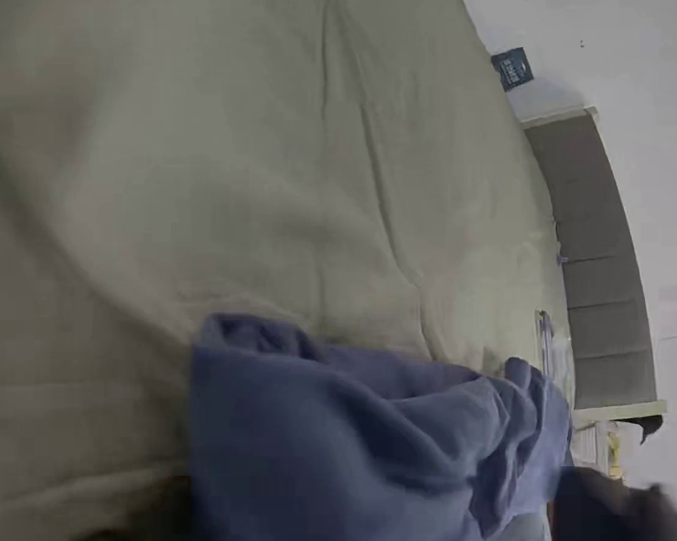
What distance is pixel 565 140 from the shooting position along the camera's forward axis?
3.548 feet

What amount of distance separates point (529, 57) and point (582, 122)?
1.145 feet

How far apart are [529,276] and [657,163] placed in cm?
159.6

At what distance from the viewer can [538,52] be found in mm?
938

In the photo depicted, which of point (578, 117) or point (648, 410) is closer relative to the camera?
point (648, 410)

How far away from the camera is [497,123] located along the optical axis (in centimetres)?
60.7

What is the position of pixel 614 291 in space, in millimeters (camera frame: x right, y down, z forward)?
(842, 40, 829)

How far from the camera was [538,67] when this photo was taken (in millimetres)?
999

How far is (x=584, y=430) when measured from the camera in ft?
2.406

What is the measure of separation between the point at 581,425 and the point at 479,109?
0.925m

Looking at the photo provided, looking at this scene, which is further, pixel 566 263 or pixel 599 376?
pixel 566 263

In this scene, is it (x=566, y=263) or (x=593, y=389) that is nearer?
(x=593, y=389)

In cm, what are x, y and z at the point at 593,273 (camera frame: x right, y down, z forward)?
(79.4, -1.5, 88.6)

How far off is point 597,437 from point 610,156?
141.1cm

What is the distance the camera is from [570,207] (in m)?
0.995

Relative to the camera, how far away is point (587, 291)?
0.881 metres

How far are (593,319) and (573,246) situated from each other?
0.257 metres

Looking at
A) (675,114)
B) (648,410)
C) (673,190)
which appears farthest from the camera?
(673,190)

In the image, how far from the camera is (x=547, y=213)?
0.930 m

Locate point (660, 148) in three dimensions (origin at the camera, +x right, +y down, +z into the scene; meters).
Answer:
(1.539, -0.715, 1.147)

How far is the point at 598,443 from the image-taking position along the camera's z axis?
27.22 inches

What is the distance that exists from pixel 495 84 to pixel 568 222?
0.531m

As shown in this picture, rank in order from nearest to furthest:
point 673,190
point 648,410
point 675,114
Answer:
point 648,410 → point 675,114 → point 673,190
